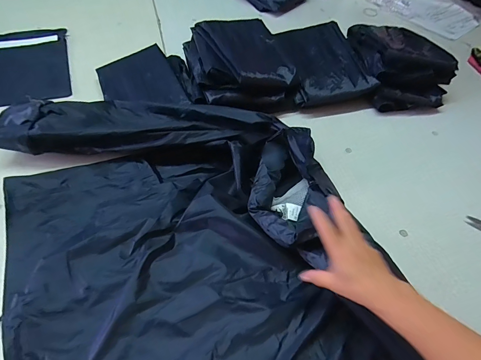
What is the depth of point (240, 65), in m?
0.694
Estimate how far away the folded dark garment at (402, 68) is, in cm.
81.0
